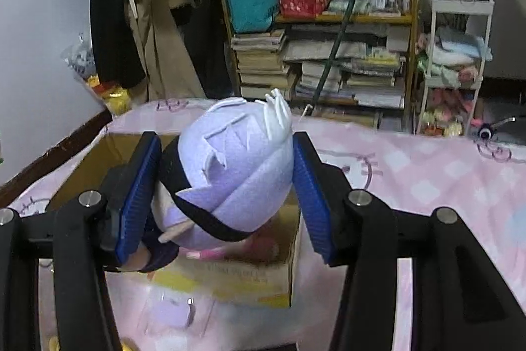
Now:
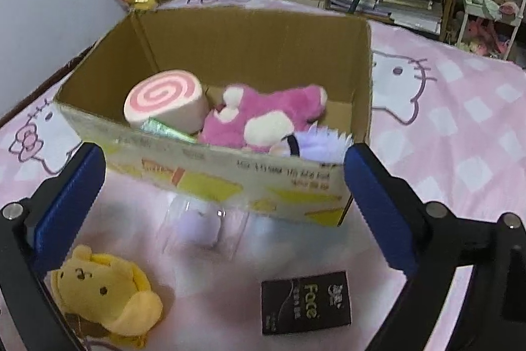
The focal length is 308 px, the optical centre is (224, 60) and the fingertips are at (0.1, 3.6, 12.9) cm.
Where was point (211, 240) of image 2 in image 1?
[184, 323]
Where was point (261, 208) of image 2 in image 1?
[223, 296]
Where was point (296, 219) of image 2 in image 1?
[252, 305]
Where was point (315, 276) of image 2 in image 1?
[270, 348]
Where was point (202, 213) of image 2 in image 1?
[175, 302]
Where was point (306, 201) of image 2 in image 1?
[257, 291]
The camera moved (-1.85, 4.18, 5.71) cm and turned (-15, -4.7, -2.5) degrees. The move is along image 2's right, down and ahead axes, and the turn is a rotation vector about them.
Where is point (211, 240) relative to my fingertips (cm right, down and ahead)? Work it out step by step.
In image 1: (184, 323)
Lens distortion: too large to triangulate
Estimated depth ≈ 22.9 cm
Right of the camera ≈ -1.1 cm
Down from the camera ≈ 15.2 cm
From the fingertips = (right, down, depth) − fingertips = (-1.1, 15.2, 22.9) − (0.1, 3.6, 12.9) = (-1.2, 11.6, 10.0) cm
Is that point where the fingertips would close? no
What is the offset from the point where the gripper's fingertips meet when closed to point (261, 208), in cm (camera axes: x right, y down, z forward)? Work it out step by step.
In image 1: (223, 296)
Lens distortion: too large to triangulate
Estimated depth ≈ 22.5 cm
Right of the camera ≈ 3.0 cm
Down from the camera ≈ 11.8 cm
From the fingertips = (right, down, depth) − fingertips = (3.0, 11.8, 22.5) − (0.1, 3.6, 12.9) = (2.9, 8.2, 9.6) cm
Is that point where the fingertips would close? no
